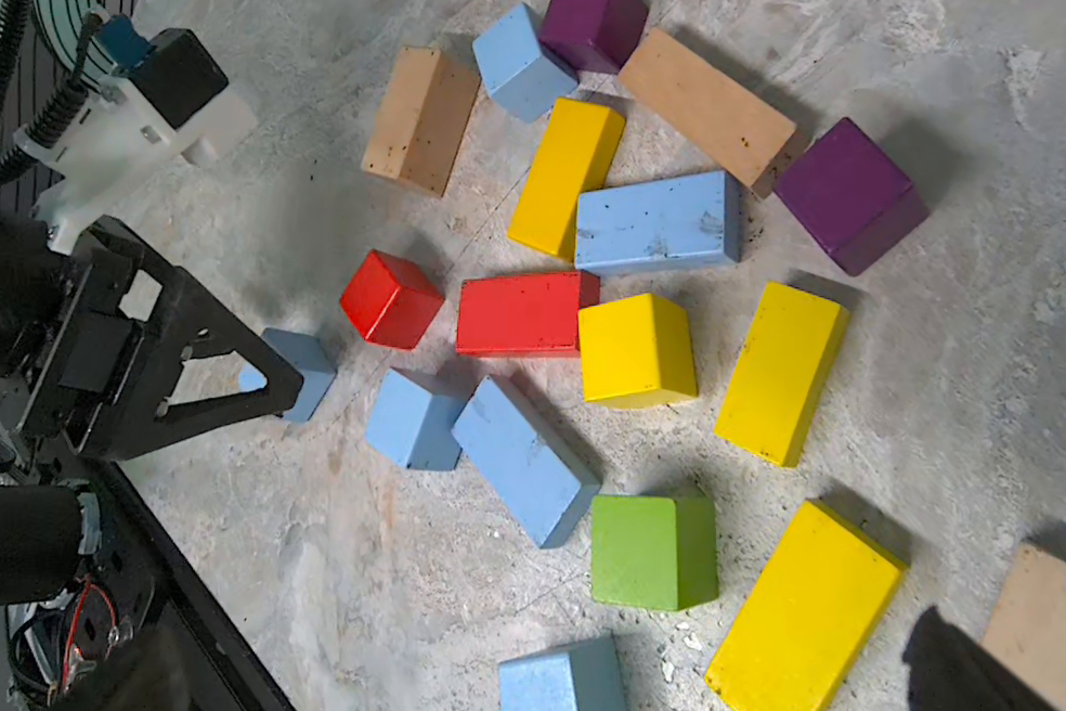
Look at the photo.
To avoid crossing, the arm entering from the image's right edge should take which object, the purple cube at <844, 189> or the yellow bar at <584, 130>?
The purple cube
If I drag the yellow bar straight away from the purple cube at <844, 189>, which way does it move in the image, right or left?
Left
